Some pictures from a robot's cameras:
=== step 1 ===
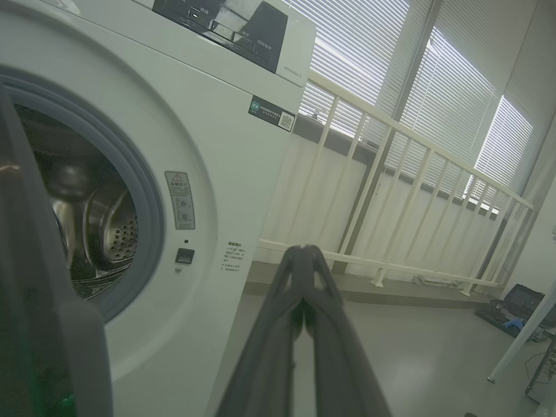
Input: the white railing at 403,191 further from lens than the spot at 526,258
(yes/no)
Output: No
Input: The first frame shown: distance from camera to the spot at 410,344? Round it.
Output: 1.3 metres from the camera.
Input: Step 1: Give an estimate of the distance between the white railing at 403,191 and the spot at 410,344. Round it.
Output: Around 0.9 metres, point to point.
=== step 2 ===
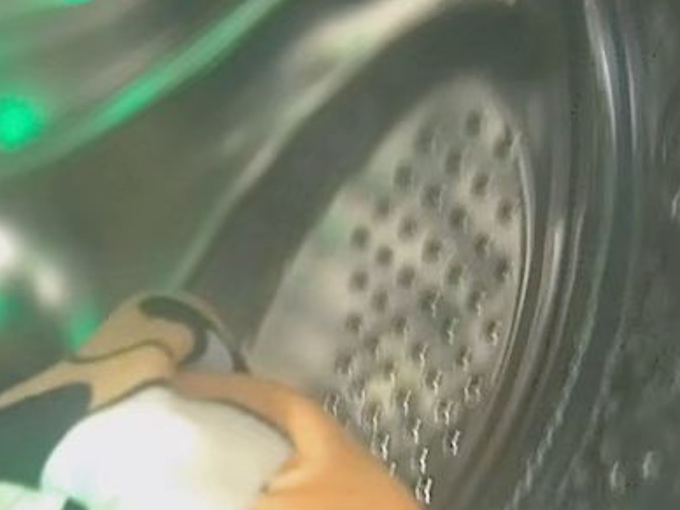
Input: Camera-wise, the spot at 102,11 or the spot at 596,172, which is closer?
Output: That would be the spot at 102,11.
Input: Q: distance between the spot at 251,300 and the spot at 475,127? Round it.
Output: roughly 0.1 metres
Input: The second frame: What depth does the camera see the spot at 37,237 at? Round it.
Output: Estimated at 0.3 metres.
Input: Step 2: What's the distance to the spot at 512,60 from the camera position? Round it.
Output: 0.3 metres.
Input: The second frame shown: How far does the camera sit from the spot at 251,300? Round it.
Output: Roughly 0.3 metres.
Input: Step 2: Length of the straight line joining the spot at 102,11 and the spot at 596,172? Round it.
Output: ~0.2 metres
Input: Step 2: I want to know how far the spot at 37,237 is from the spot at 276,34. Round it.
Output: Roughly 0.1 metres in a straight line.
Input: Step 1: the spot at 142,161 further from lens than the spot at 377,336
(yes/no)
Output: No
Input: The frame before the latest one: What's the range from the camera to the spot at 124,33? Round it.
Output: Estimated at 0.3 metres.
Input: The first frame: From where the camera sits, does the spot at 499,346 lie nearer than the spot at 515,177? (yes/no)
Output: Yes
